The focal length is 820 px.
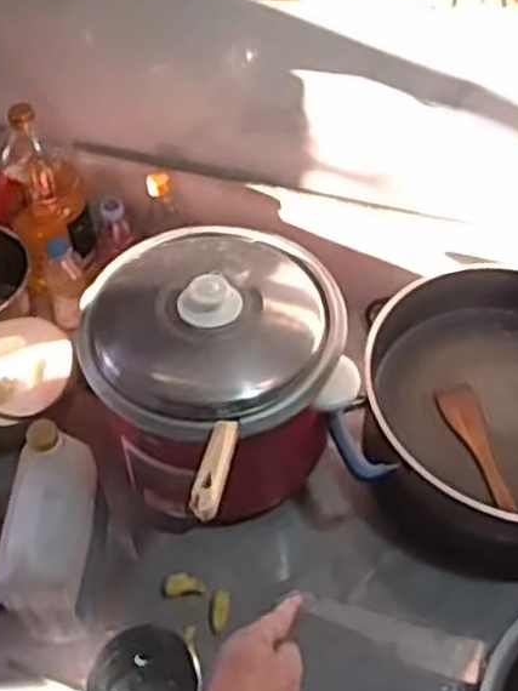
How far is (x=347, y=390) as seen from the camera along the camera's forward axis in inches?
37.66

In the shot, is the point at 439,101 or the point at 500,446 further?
the point at 500,446

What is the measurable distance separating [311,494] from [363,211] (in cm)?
37.8

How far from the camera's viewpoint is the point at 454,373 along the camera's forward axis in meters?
1.09

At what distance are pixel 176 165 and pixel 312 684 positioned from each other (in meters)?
0.66

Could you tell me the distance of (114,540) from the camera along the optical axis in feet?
3.59

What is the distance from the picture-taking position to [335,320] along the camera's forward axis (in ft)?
3.10

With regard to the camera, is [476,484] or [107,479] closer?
[476,484]

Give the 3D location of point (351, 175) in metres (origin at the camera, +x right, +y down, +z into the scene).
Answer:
(0.124, -0.230, 1.086)

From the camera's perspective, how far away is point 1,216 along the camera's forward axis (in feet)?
3.96

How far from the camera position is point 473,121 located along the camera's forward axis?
0.97 metres

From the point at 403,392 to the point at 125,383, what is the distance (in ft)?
1.22

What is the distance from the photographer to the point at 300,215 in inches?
44.78

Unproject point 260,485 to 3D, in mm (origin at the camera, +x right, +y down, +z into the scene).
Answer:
(0, 177, 1116)

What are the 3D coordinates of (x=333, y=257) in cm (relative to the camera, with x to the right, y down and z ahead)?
(10.5, -12.7, 116.7)

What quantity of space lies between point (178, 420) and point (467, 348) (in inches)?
16.73

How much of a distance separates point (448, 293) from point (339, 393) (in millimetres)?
244

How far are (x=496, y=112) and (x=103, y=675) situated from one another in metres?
0.75

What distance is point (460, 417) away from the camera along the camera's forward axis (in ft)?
3.43

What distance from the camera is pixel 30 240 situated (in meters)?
1.20
